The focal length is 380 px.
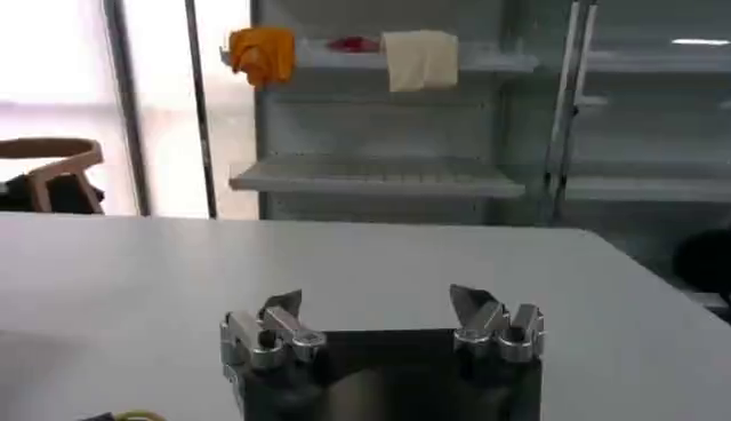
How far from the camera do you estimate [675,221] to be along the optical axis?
147.4 centimetres

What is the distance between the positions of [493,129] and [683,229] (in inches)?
33.74

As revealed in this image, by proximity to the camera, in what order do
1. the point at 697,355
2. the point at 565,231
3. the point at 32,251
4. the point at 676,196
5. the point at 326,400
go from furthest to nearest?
the point at 676,196
the point at 565,231
the point at 32,251
the point at 697,355
the point at 326,400

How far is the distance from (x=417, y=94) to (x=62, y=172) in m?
1.372

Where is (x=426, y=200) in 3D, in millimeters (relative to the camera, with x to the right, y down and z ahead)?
(228, -68, 1521)

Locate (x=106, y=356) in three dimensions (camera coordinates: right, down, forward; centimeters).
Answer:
(-21.6, 11.3, 30.7)

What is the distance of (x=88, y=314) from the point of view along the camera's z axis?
1.193 ft

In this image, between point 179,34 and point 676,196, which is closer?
point 676,196

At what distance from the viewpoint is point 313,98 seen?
144.9 cm

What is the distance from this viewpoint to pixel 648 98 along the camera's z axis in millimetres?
1382

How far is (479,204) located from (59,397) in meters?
1.419

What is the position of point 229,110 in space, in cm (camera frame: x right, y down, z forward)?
(-63.3, -48.2, 169.5)

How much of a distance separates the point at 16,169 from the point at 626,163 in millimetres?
2656

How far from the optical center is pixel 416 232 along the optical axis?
58.5 centimetres

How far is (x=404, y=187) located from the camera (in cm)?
114.6

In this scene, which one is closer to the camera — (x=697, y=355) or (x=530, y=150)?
(x=697, y=355)

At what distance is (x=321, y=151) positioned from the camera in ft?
4.976

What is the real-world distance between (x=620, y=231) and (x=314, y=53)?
1.345 meters

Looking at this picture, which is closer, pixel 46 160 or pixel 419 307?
pixel 419 307

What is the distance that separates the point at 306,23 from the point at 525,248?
1.239m

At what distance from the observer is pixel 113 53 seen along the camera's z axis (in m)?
1.655

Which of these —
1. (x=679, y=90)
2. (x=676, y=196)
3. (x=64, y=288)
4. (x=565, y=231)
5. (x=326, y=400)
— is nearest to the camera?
(x=326, y=400)

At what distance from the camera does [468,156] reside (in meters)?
1.496
